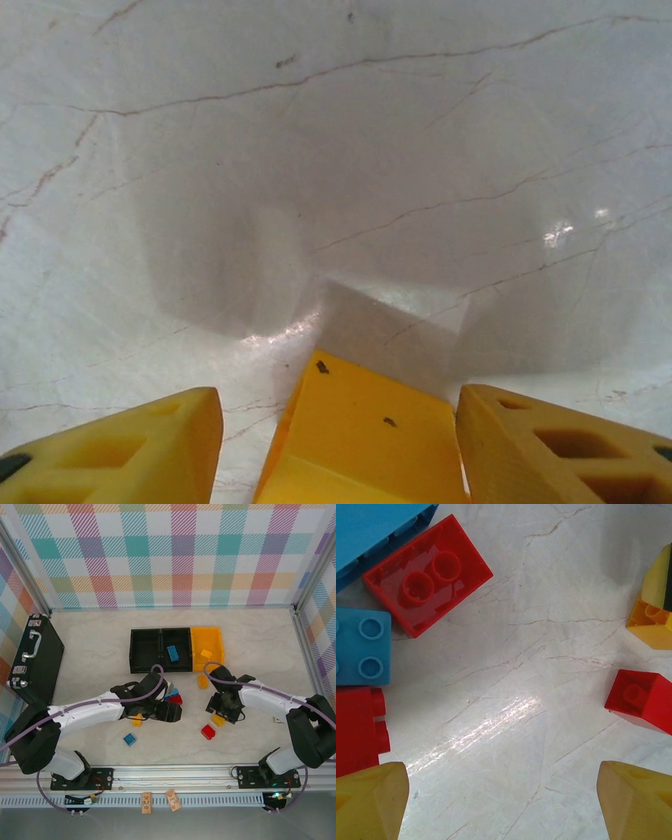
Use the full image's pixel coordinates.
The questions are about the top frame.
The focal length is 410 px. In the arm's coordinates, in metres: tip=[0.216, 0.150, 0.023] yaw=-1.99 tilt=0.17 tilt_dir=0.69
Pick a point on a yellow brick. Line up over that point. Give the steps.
Yellow brick: at (362, 414)
Going straight down, the gripper lands at: (338, 409)
Gap right in the picture ≈ 0.006 m
Gap up in the picture ≈ 0.002 m
Picture right, in the arm's axes = (cos(yaw), sin(yaw)) = (cos(-1.99), sin(-1.99)) = (-0.407, -0.913)
Picture up, in the arm's axes = (-sin(yaw), cos(yaw)) = (0.913, -0.407)
Move = gap right * picture right + gap up * picture up = 0.006 * (-0.407, -0.913) + 0.002 * (0.913, -0.407) = (-0.001, -0.006) m
Target = tip + move = (0.216, 0.150) + (-0.001, -0.006) = (0.215, 0.144) m
Length of the move = sqrt((-0.001)^2 + (-0.006)^2) = 0.006 m
Already lined up (within 0.02 m)? 0.006 < 0.02, so yes
